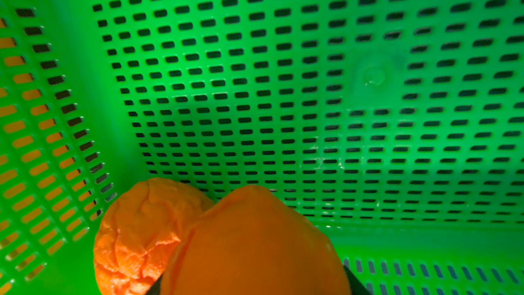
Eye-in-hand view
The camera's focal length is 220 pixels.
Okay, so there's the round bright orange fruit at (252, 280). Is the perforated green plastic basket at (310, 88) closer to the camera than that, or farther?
Farther.
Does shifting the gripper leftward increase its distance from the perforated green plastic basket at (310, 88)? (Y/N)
Y.
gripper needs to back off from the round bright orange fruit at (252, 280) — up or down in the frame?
Down.
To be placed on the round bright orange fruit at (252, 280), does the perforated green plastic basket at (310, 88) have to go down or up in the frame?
Down.
